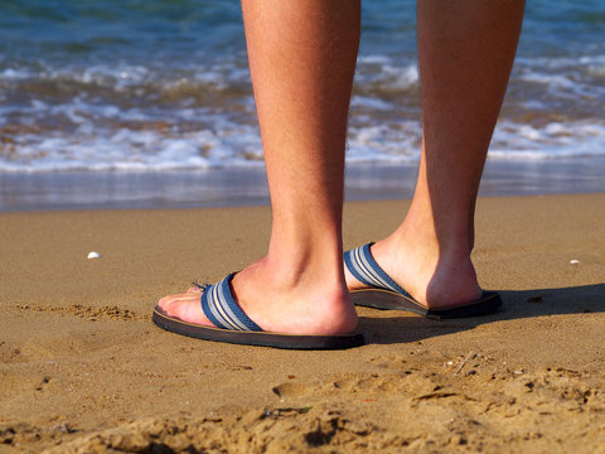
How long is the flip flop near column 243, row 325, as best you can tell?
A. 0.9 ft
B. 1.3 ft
A

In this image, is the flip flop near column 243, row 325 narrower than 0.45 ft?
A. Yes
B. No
A

